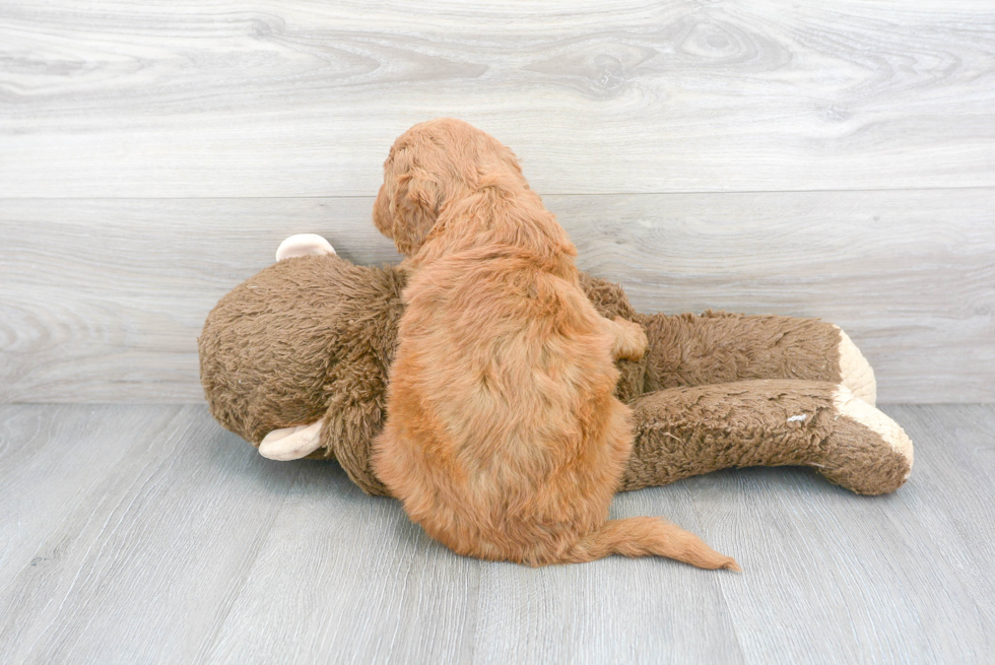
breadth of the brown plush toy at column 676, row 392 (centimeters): 16.2
